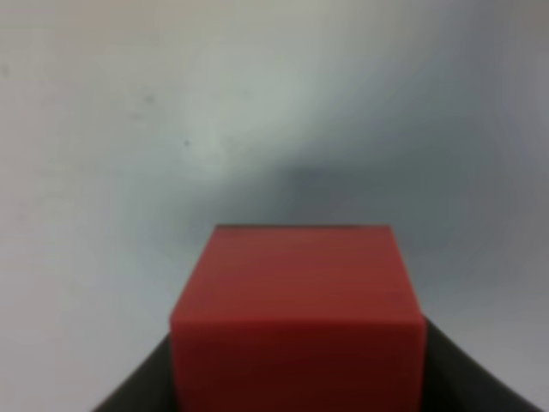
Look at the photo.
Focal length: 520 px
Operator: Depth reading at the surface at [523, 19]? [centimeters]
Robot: 14.7 cm
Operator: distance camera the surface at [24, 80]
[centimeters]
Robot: 16.9 cm
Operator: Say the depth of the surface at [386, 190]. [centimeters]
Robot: 16.2 cm
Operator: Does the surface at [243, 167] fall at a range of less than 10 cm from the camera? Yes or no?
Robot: no
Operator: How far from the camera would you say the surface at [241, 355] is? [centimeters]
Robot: 9.4 cm
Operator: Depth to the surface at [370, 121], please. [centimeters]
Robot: 15.8 cm
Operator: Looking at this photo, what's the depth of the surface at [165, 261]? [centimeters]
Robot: 17.6 cm
